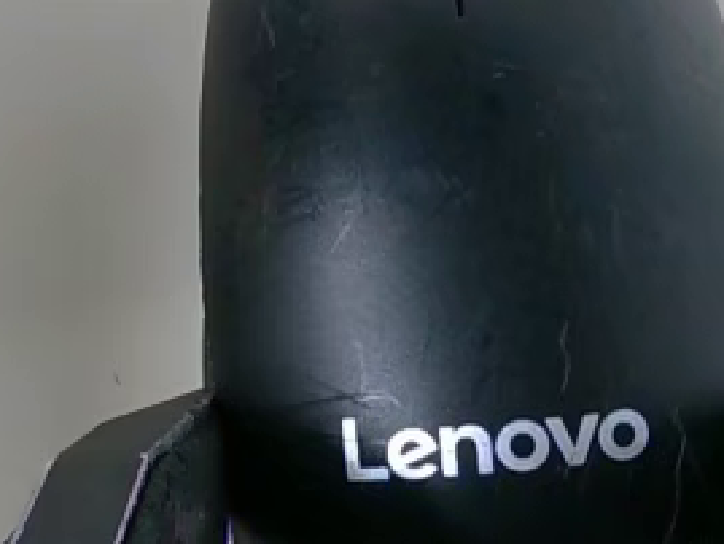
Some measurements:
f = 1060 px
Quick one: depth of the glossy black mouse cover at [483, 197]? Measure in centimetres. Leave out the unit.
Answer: 9.2
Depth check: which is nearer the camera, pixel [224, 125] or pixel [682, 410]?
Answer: pixel [682, 410]
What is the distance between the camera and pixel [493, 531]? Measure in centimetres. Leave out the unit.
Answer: 8.3
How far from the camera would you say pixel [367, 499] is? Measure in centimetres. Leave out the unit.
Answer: 8.5
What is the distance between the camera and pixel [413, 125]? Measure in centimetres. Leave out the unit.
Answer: 9.6
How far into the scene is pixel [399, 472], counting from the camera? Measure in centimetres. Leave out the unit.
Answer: 8.4
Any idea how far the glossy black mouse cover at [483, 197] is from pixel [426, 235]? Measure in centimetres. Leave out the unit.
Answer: 0.6
